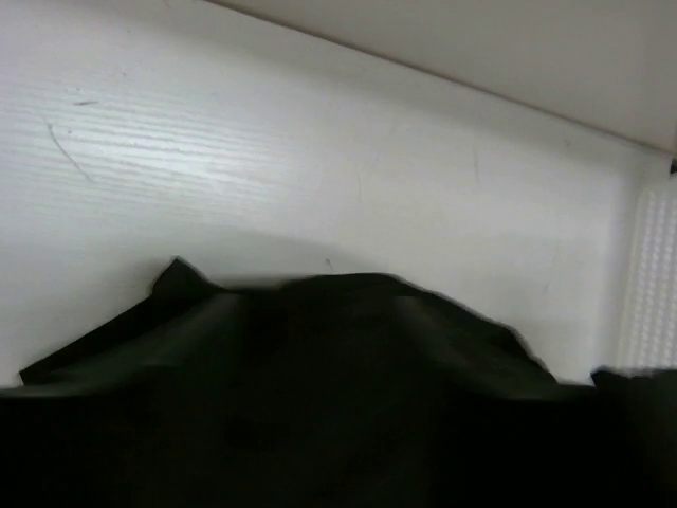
I want to know how far the cloth at pixel (180, 284) is from the camera. 27.8 centimeters.
Judging by depth only, is pixel (86, 289) nearer to the viewer than pixel (113, 490)? Write 1 for yes and 0 for no. 0
What distance is pixel (163, 410) from the camera at? 9.0 centimeters.
What's the camera's distance to pixel (37, 24)? 23.9 centimeters.
Pick the farther one: pixel (56, 336) or pixel (397, 285). Pixel (397, 285).
